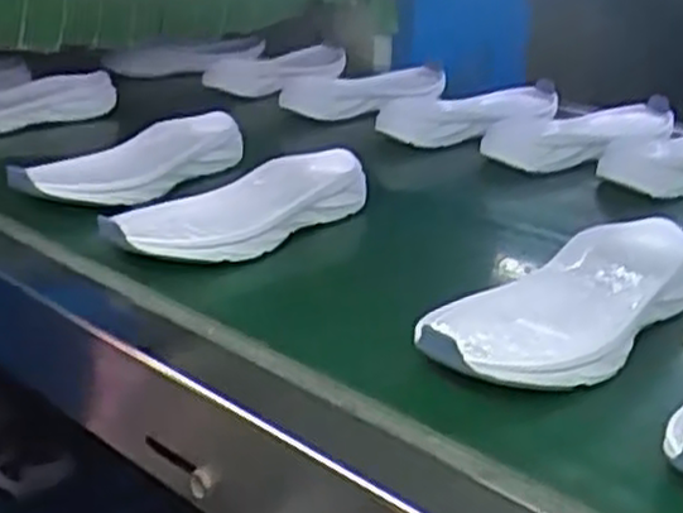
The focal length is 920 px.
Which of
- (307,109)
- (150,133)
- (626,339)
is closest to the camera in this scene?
(626,339)

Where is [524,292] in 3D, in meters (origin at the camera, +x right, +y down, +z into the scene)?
(0.109, 0.021, 0.546)

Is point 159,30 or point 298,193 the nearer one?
point 298,193

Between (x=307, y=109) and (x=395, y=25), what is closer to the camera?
(x=307, y=109)

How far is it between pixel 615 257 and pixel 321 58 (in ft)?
2.146

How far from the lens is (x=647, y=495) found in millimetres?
409

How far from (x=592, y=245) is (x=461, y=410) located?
16.5 cm

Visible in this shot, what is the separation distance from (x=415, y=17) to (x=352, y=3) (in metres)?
0.142

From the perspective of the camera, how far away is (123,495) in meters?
0.953

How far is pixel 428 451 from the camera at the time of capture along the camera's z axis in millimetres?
415

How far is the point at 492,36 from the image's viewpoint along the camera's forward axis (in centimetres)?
147.8

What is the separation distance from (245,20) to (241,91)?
0.382ft

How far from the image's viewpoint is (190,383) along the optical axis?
479mm

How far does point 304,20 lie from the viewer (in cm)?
117.3

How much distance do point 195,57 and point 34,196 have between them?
1.565 feet

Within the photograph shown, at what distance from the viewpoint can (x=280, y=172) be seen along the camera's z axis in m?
0.723

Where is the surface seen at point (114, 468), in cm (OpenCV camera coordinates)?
(-23.4, 21.8, 95.9)

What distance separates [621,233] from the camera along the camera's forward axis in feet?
1.939

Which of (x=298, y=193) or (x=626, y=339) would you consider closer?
(x=626, y=339)

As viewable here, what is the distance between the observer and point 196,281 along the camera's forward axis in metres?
0.609

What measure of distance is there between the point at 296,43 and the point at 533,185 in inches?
19.94

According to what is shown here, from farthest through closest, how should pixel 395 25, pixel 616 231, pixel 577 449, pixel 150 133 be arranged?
pixel 395 25 → pixel 150 133 → pixel 616 231 → pixel 577 449

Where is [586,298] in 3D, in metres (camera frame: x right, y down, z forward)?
(0.147, 0.025, 0.548)
